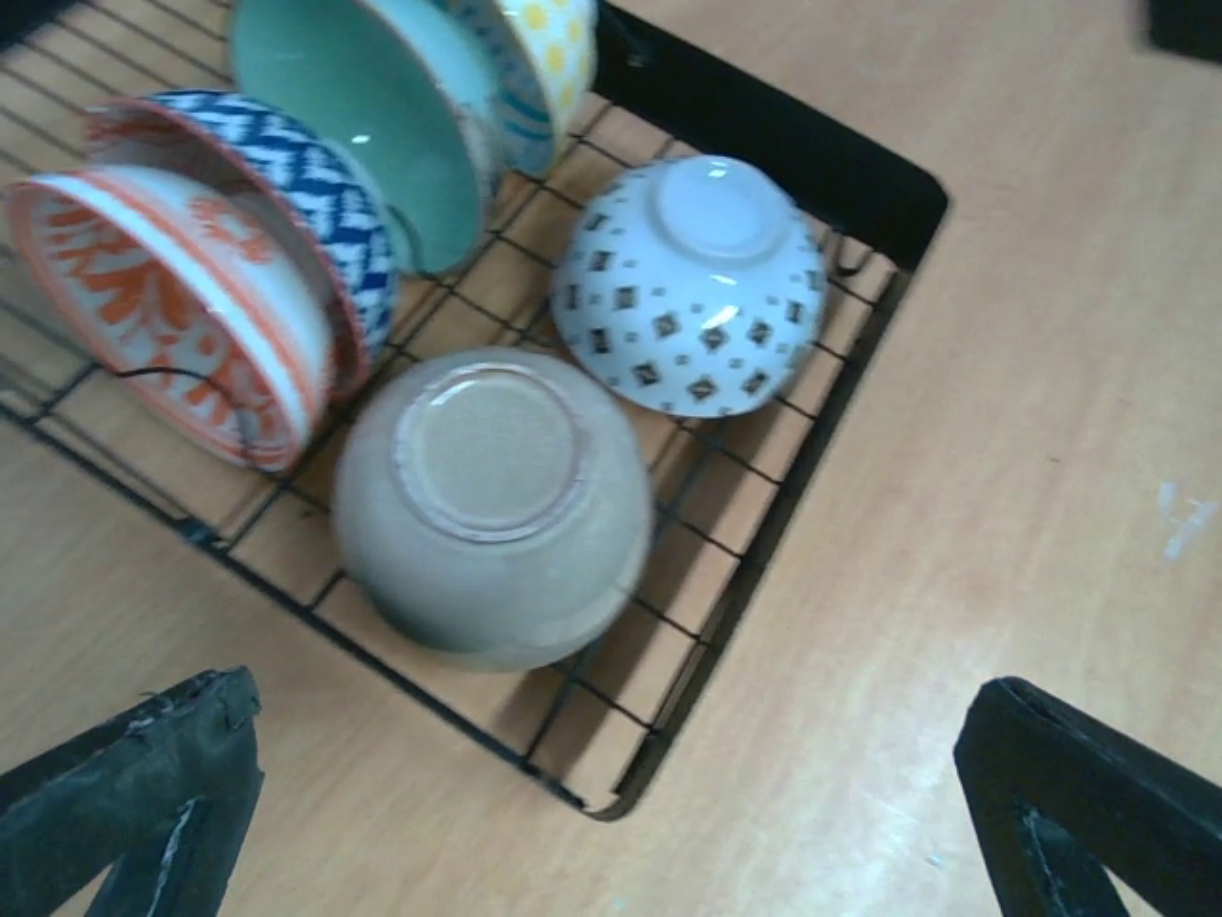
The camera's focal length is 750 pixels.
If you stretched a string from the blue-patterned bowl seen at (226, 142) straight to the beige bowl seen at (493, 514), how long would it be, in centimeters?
approximately 13.0 cm

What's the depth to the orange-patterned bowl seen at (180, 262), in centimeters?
approximately 20.1 cm

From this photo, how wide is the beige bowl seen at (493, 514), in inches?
approximately 4.0 in

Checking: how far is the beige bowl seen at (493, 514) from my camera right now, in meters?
approximately 0.216 m

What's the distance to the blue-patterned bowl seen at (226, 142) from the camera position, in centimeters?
approximately 21.0 cm

